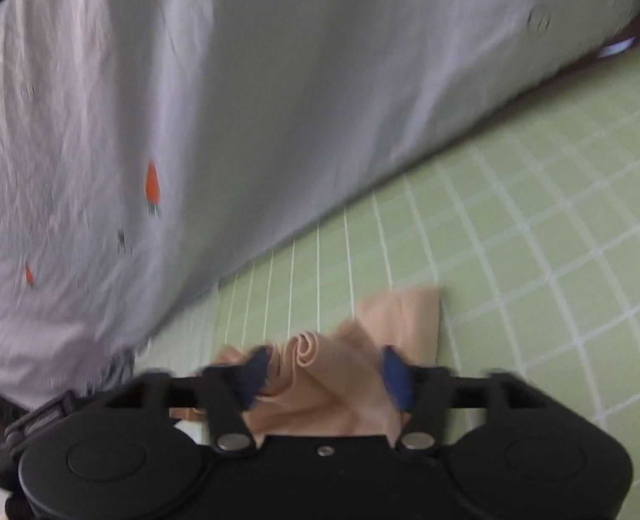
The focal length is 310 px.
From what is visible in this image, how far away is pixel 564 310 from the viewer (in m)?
0.139

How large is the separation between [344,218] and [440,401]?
281 millimetres

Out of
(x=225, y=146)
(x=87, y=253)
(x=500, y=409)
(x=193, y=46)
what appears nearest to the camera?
(x=500, y=409)

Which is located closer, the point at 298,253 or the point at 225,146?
the point at 225,146

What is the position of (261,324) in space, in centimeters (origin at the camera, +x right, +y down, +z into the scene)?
(-6.5, 7.0, 33.3)

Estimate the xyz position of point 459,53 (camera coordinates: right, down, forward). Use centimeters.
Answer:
(11.4, -17.4, 20.1)

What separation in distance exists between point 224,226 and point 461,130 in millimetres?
289

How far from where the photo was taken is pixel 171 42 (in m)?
0.205

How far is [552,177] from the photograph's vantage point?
184mm

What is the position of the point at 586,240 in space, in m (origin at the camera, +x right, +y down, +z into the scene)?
(0.169, -0.014, 0.145)

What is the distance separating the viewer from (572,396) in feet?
0.365

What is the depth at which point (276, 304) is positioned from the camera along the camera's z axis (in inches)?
13.24

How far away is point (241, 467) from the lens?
4.7 centimetres

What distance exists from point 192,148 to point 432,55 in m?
0.241

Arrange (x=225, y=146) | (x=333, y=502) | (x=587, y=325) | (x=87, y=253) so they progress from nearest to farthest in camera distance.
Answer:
1. (x=333, y=502)
2. (x=587, y=325)
3. (x=225, y=146)
4. (x=87, y=253)

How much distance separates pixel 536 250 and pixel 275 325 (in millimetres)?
248

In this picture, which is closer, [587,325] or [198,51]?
[587,325]

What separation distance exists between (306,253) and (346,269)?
73 millimetres

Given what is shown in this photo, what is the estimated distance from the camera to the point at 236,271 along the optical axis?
1.444 ft

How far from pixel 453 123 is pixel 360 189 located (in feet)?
0.400

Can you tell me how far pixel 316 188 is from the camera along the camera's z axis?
338 mm

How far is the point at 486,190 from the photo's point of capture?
0.224 m

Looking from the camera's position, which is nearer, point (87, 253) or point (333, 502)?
point (333, 502)
